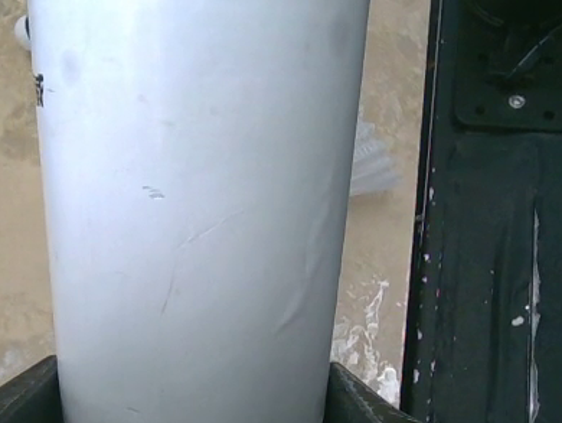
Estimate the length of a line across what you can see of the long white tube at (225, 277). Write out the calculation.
Actual size ≈ 5.5 cm
Edge pixels: (52, 277), (337, 277)
Apparent size = 337 - 52 = 285 px
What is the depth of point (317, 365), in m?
0.112
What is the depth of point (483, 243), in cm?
33.2
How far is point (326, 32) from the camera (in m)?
0.087
